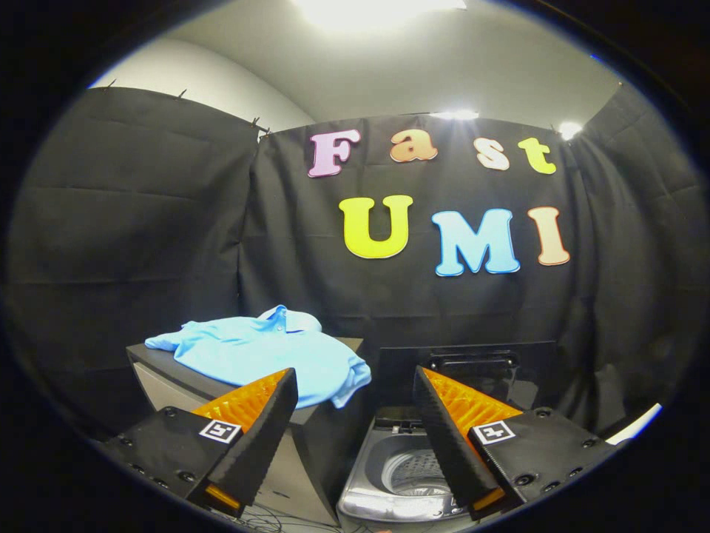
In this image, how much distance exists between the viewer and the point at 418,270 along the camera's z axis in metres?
0.963

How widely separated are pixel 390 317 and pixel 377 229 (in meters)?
0.436

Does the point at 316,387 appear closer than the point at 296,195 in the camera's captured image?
Yes

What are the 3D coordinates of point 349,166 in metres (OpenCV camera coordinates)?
(-0.031, -0.566, 1.099)

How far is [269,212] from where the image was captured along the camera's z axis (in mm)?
1054

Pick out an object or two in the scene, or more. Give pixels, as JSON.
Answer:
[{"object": "glaring overhead lamp", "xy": [372, 9]}, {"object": "plain white ceiling", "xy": [401, 67]}]

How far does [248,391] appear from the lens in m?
0.103

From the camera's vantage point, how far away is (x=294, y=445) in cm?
18.4

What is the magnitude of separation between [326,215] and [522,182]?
3.155 ft

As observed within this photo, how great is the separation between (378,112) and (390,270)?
7.367 feet

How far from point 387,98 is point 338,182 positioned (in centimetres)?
176.5

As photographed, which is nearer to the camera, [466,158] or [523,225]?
[523,225]

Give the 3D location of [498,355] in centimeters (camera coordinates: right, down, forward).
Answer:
(27.0, 19.1, 37.1)

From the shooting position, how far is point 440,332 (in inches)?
35.49

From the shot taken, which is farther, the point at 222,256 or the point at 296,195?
the point at 296,195

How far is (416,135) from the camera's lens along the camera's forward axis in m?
1.049

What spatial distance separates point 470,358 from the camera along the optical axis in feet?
1.256

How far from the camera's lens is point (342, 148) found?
1113 millimetres
